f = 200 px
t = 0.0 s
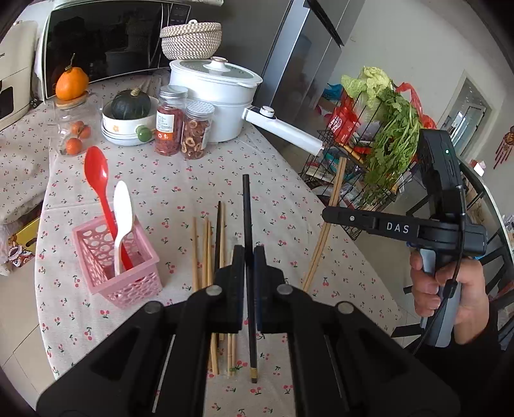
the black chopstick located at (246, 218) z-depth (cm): 13.5
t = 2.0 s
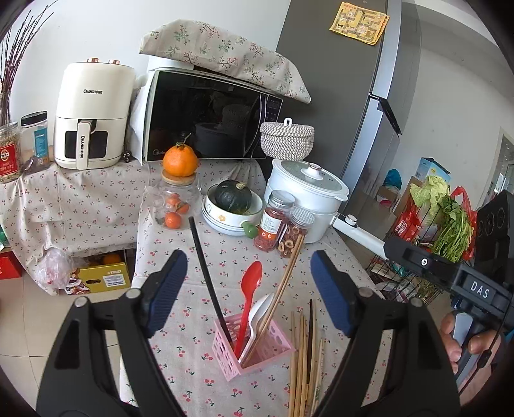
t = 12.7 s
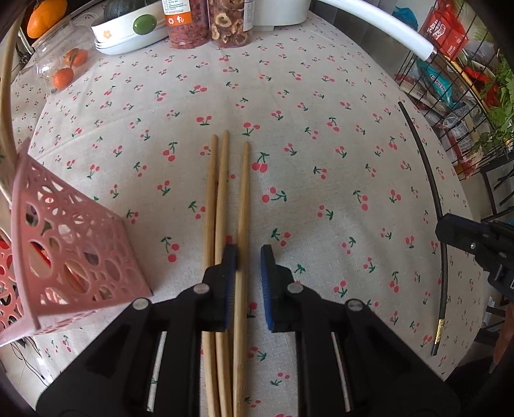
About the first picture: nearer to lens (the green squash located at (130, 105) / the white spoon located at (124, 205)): white spoon
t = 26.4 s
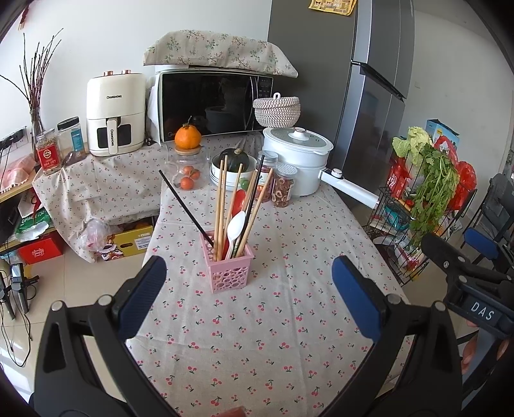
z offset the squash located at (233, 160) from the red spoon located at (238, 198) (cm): 25.2
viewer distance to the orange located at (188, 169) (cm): 59.8
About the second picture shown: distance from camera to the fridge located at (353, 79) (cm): 57.2
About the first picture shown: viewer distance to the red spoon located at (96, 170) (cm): 15.0
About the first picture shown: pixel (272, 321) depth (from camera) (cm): 6.5
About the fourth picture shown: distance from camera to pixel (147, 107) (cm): 61.8
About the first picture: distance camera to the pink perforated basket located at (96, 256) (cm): 18.5
